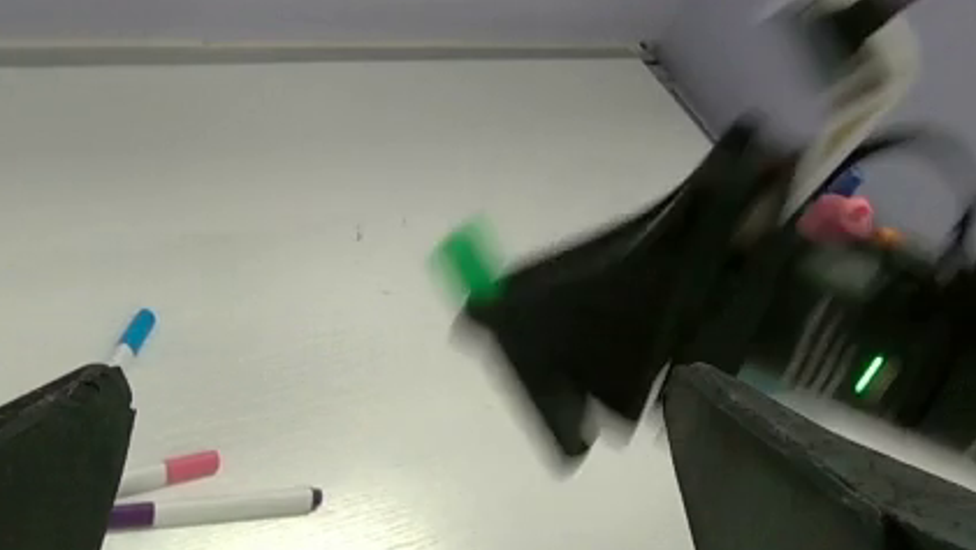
Operator: For this image, determine the depth of the small green eraser @ x=462, y=256. Tell me briefly.
Robot: Close to 35.1 cm.
Operator: side-to-side offset of the small green eraser @ x=462, y=256 from fingertips
Tell me briefly.
Robot: 1.8 cm to the right, approximately.
